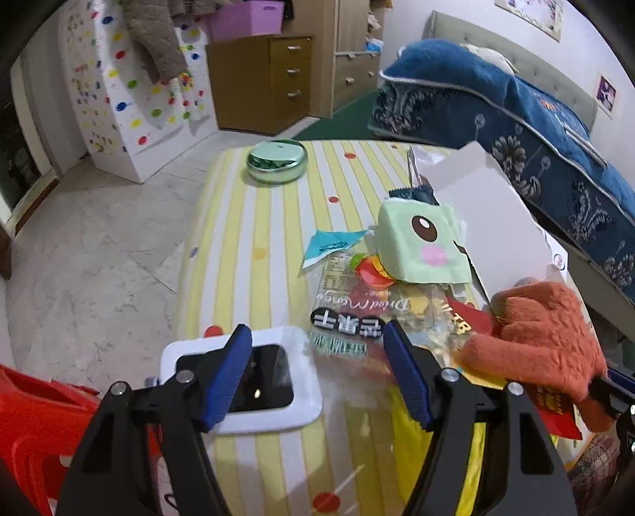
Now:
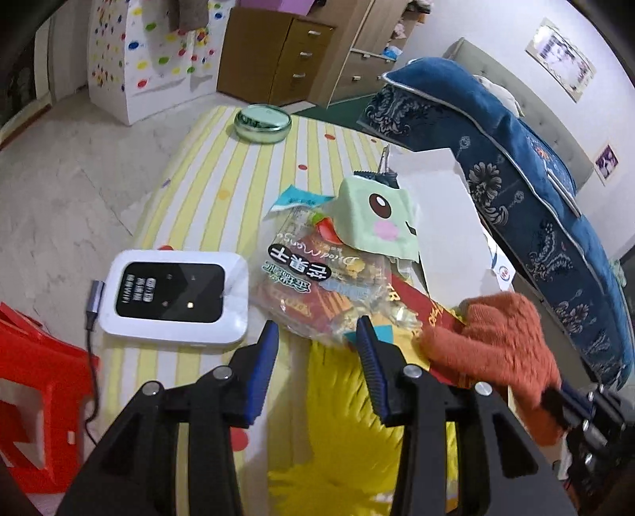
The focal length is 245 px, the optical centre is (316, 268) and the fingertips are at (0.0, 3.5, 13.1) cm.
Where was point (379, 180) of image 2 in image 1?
[417, 197]
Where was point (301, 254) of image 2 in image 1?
[348, 311]
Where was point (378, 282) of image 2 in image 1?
[446, 316]
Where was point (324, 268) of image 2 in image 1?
[377, 320]
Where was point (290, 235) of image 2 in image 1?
[331, 291]
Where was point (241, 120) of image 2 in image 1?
[253, 162]
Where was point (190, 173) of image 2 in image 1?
[216, 236]
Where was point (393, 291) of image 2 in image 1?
[462, 321]
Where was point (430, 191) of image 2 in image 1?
[470, 194]
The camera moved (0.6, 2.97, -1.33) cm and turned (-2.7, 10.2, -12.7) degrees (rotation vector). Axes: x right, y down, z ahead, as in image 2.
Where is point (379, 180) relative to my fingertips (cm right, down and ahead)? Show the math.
Match in image 1: (417, 197)
Lens distortion: too large to triangulate
Estimated depth: about 24.1 cm
Right of the camera: about 6.6 cm
Down from the camera: about -9.3 cm
From the fingertips = (right, down, depth) - fingertips = (6.6, -9.3, 24.1) - (0.0, 3.5, 13.1) = (6.6, -12.8, 11.0) cm
If I closed now, would that point be between the fingertips? no
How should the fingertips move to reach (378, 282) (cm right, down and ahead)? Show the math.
Match in image 1: (446, 316)
Lens distortion: too large to triangulate
Estimated depth: about 15.8 cm
Right of the camera = (x - centre x) * depth / focal length = (378 - 316) * 15.8 / 245 = 4.0 cm
Down from the camera = (y - centre y) * depth / focal length = (282 - 268) * 15.8 / 245 = 0.9 cm
From the fingertips = (right, down, depth) - fingertips = (4.0, 0.9, 15.8) - (0.0, 3.5, 13.1) = (4.0, -2.6, 2.7) cm
If I closed now, would that point be between the fingertips? no
